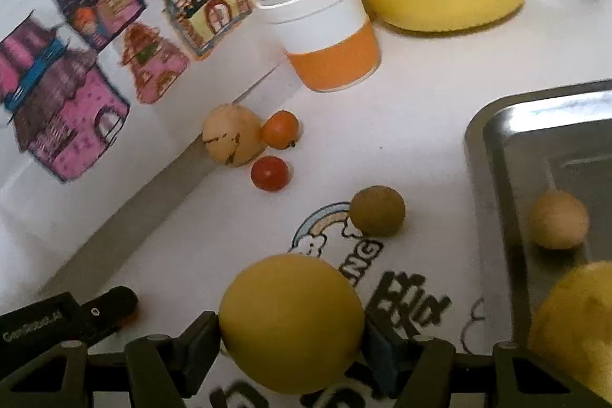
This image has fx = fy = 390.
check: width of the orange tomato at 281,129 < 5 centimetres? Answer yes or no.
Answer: yes
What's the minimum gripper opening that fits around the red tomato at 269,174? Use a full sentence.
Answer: The real width of the red tomato at 269,174 is roughly 2.8 centimetres.
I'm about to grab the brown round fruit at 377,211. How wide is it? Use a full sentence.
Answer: The span of the brown round fruit at 377,211 from edge to edge is 3.0 centimetres.
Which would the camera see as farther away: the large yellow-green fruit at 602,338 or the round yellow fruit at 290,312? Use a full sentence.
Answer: Looking at the large yellow-green fruit at 602,338 and the round yellow fruit at 290,312, the one further back is the round yellow fruit.
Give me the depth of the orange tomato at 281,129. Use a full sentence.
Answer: From the lens, the orange tomato at 281,129 is about 28.8 centimetres away.
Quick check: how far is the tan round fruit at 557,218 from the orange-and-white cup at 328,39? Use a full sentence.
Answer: The tan round fruit at 557,218 and the orange-and-white cup at 328,39 are 22.3 centimetres apart.
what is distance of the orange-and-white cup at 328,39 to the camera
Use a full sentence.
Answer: The z-distance from the camera to the orange-and-white cup at 328,39 is 28.7 centimetres.
